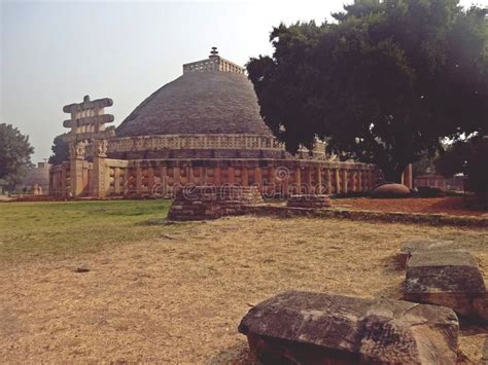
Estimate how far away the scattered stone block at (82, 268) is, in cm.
457.0
